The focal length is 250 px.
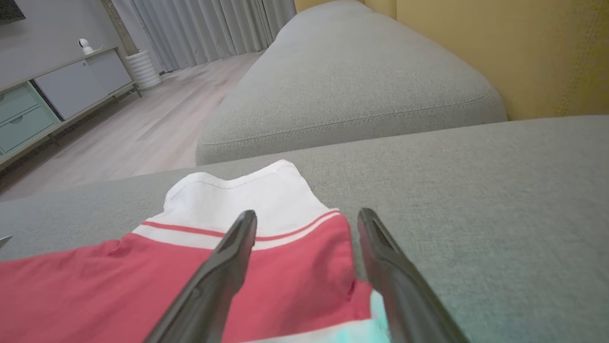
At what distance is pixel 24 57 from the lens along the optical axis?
189.6cm

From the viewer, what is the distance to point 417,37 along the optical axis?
0.672 metres

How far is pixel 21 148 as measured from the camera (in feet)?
5.082

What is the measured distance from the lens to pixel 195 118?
66.09 inches

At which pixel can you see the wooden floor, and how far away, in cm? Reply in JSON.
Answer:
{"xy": [144, 131], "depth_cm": 169.7}

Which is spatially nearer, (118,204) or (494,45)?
(118,204)

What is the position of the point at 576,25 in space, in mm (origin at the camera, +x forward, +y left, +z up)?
(309, -337, 181)

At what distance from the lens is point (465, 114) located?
38.7 cm

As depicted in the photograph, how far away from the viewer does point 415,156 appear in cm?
22.7

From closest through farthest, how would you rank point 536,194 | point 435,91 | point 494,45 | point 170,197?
1. point 536,194
2. point 170,197
3. point 435,91
4. point 494,45

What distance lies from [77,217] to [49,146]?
252.9 cm

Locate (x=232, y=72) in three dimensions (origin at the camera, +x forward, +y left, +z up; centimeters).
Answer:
(257.6, 70.4, 96.3)

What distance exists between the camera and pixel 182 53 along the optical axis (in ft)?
11.099

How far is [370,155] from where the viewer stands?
0.246m

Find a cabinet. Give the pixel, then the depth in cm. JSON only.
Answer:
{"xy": [52, 94], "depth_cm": 177.6}

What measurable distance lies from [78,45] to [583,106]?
337.4 centimetres

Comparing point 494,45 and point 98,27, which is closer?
point 494,45

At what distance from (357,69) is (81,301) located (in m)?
0.514

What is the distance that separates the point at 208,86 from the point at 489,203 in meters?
2.508
